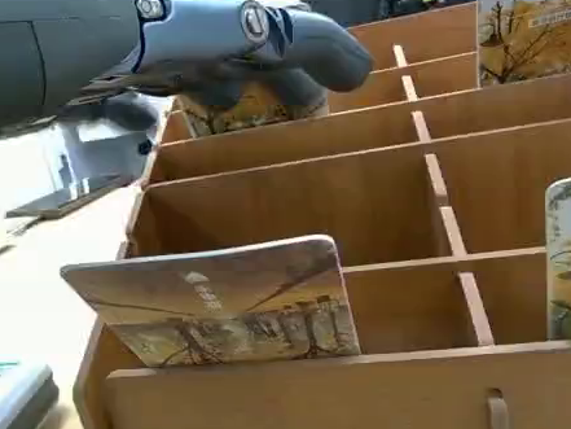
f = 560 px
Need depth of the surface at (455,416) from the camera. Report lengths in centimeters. 13.0 centimeters
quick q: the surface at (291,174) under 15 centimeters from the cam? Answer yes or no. no
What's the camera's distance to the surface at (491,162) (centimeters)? 18.4 centimeters
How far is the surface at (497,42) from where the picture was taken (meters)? 0.190 meters
